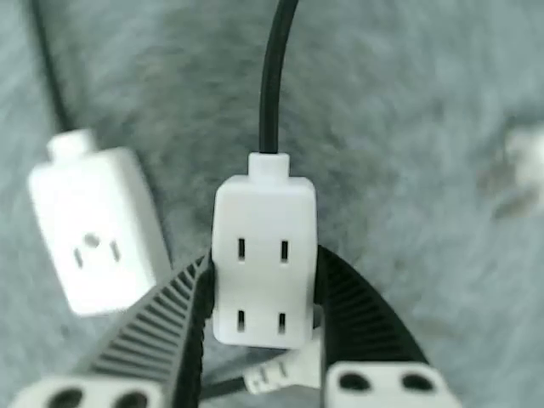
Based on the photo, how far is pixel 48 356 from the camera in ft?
0.481

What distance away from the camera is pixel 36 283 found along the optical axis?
0.461 ft

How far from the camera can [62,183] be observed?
0.369 ft

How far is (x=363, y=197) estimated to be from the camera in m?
0.130

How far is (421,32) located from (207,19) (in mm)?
66

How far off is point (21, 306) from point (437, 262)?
5.97 inches

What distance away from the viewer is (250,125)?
0.414 ft

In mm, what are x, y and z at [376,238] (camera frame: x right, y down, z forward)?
(37, 12, 133)

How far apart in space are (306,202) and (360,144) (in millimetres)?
33

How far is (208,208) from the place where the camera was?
13.3 centimetres

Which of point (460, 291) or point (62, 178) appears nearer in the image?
point (62, 178)

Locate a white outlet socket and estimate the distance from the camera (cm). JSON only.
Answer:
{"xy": [263, 213], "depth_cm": 10.9}

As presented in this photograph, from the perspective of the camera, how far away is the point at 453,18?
0.117m

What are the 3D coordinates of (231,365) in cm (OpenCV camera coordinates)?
(-1.5, 6.1, 14.5)

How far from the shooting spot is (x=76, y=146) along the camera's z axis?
0.368 ft

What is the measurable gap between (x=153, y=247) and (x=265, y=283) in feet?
0.128
